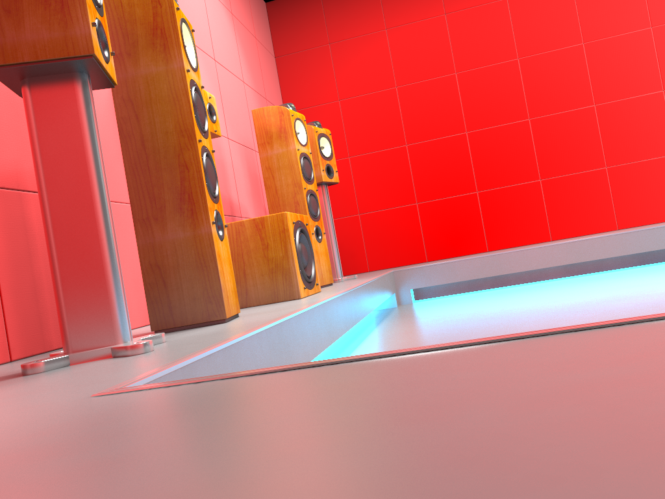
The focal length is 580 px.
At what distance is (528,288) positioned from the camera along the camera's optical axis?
368 centimetres

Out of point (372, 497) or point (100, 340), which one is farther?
point (100, 340)

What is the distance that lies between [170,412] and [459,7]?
15.9ft

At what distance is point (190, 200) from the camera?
170 centimetres

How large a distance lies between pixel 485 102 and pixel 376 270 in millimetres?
1646

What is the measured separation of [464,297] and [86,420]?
3465 mm

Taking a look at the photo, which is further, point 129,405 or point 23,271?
point 23,271

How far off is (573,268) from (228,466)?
4050 mm

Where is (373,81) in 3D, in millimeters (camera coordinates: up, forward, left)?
(1429, 4901, -345)

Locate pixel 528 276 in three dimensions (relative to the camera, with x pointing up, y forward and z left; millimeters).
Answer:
(-191, 4085, -1393)

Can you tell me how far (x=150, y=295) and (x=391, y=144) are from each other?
3.49 meters

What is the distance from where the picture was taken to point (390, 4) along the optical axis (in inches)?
192

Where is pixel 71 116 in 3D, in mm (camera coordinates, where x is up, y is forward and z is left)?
(295, 1280, 580)

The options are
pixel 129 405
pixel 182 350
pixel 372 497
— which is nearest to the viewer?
pixel 372 497

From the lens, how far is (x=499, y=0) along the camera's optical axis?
4.68 meters

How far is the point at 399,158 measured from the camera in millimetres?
4865

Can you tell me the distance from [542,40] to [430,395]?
4.80 m

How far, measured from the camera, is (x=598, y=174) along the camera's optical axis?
4.54 metres

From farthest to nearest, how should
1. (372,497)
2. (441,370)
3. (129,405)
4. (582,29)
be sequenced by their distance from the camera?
(582,29), (129,405), (441,370), (372,497)

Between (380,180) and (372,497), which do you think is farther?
(380,180)

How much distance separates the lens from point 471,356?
1.91 ft

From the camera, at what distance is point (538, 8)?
4.62m

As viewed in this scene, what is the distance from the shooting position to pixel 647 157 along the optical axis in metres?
4.46
